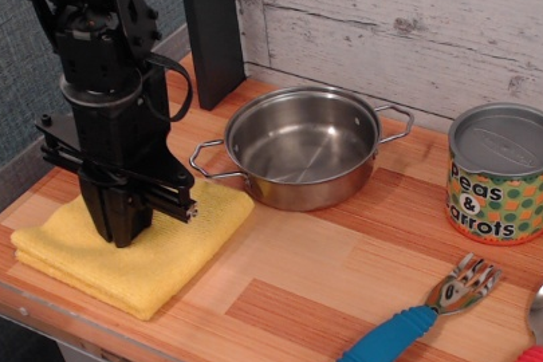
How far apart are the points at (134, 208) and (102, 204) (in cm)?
2.7
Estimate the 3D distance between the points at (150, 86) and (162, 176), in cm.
4.9
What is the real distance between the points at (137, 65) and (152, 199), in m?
0.08
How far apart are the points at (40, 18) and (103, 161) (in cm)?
8.5
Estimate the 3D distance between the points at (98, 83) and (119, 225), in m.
0.10
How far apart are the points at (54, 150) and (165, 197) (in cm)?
7.8
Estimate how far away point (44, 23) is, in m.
0.39
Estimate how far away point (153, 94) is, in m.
0.44
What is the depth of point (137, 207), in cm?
46.4
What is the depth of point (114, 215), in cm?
46.8
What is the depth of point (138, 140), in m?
0.45
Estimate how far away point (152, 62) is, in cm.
44.1
